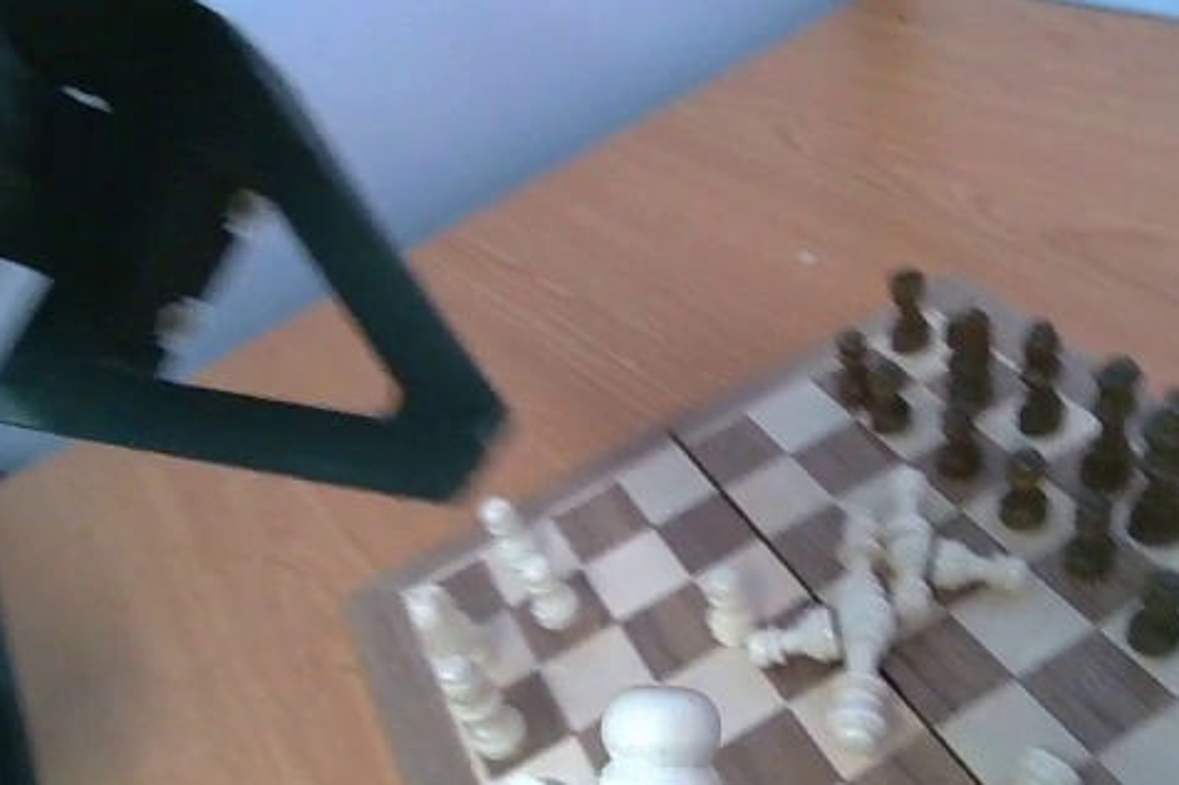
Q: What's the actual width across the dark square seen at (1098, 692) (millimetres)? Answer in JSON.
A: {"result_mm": 27}
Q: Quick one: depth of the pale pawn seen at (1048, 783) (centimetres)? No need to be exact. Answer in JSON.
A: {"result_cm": 25}
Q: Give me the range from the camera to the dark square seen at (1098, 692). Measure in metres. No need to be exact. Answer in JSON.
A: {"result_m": 0.27}
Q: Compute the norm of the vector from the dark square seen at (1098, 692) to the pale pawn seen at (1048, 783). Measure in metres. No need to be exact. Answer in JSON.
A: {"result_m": 0.03}
